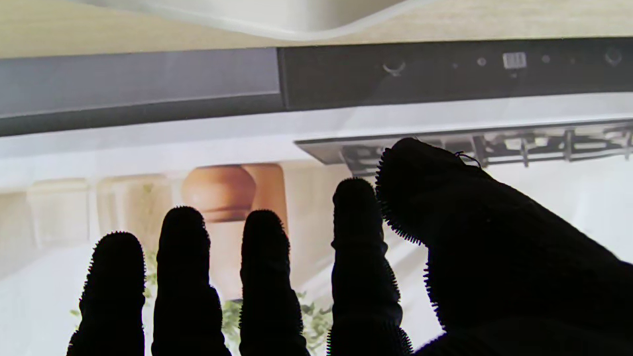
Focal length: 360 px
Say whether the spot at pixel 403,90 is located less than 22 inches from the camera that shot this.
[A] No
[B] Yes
B
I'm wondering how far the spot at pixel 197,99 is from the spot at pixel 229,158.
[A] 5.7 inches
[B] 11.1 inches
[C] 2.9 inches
C
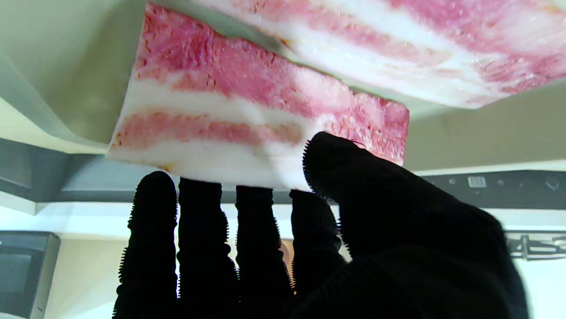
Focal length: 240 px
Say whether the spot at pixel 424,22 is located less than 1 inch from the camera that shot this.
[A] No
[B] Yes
A
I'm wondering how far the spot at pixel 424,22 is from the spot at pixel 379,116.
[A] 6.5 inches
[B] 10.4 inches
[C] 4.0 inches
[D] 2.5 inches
D
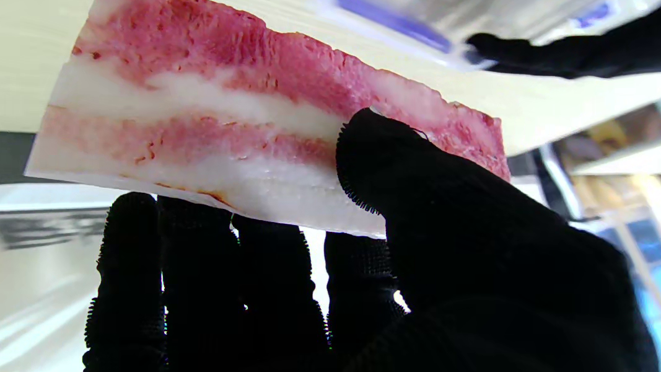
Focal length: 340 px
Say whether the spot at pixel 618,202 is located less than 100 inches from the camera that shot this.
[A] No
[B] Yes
B
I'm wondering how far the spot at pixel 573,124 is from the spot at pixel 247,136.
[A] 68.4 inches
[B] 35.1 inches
B
